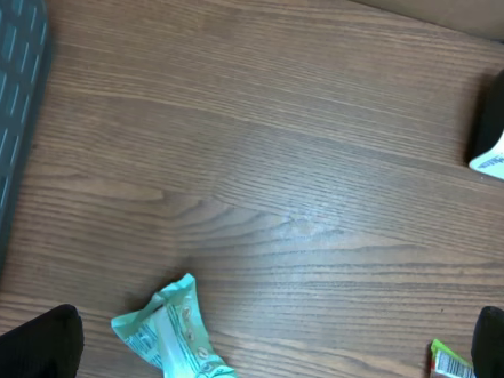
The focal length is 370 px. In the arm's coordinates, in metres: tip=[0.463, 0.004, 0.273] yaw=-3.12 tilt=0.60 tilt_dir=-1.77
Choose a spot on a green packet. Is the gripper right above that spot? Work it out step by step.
Green packet: pixel (162, 331)
Where the gripper would land: (229, 265)
Gap right in the picture ≈ -0.056 m
Gap up in the picture ≈ -0.053 m
Picture right, in the arm's axes = (cos(yaw), sin(yaw)) = (cos(-3.12), sin(-3.12)) = (-1.000, -0.022)
Picture up, in the arm's axes = (-sin(yaw), cos(yaw)) = (0.022, -1.000)
Move = gap right · picture right + gap up · picture up = -0.056 · (-1.000, -0.022) + (-0.053) · (0.022, -1.000) = (0.055, 0.054) m
New position = tip + move = (0.463, 0.004) + (0.055, 0.054) = (0.518, 0.058) m
Distance to move = √(0.055² + 0.054²) = 0.077 m
Lined up (within 0.02 m)? 0.077 ≥ 0.02, so no
